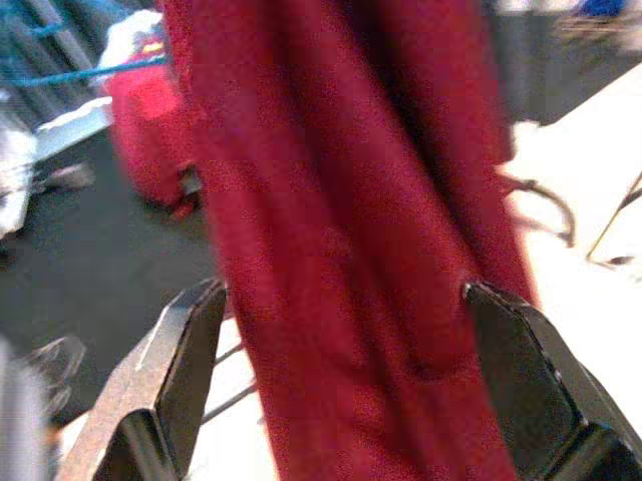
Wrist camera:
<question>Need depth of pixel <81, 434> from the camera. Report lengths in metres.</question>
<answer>About 0.062 metres</answer>
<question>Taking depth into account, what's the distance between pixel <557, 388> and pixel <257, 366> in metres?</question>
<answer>About 0.070 metres</answer>
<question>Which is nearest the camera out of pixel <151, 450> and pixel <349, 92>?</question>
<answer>Pixel <151, 450></answer>
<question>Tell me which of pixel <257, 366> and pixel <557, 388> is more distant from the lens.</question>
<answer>Pixel <257, 366></answer>
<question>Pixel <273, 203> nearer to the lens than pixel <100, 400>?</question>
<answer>No</answer>
